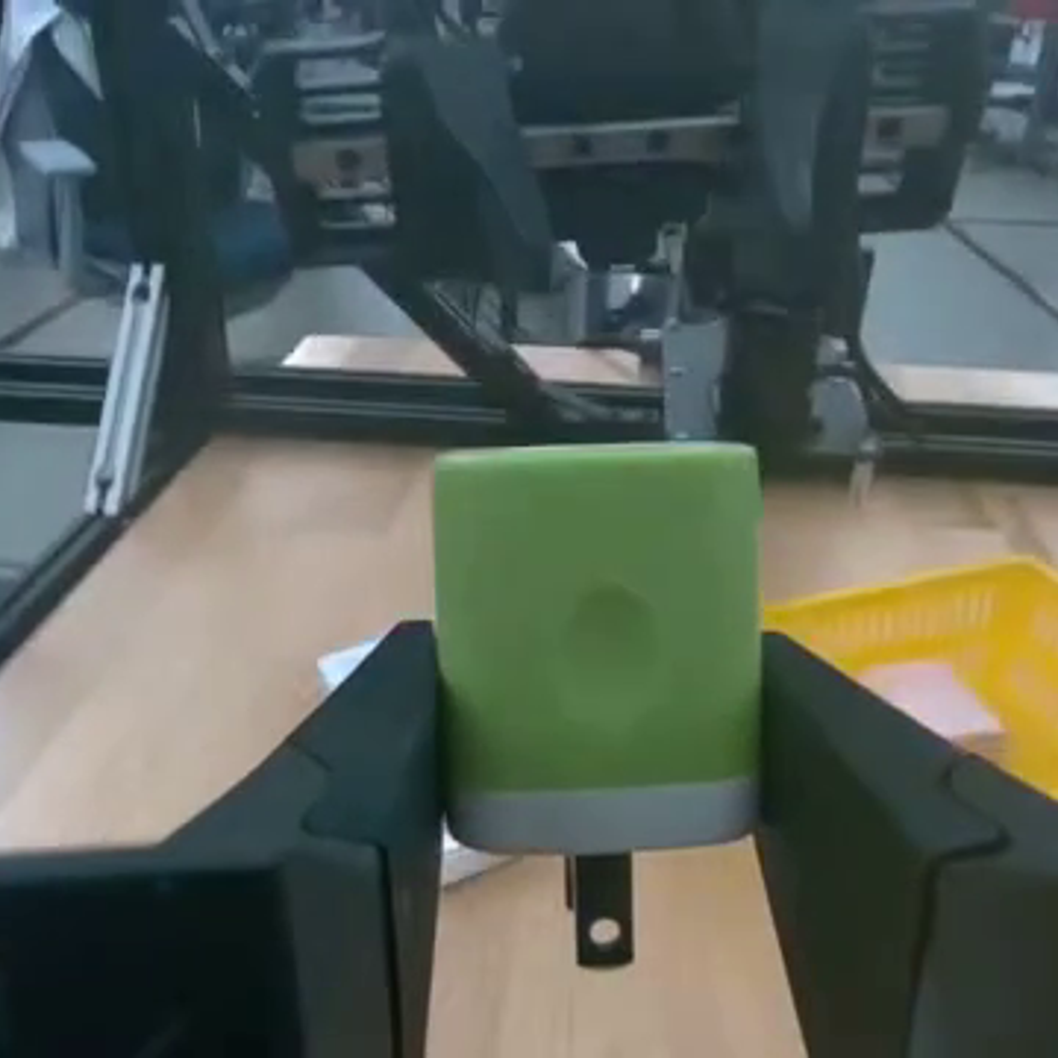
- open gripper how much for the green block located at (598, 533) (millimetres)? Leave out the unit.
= 28
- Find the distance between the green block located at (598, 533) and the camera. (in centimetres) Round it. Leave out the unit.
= 8
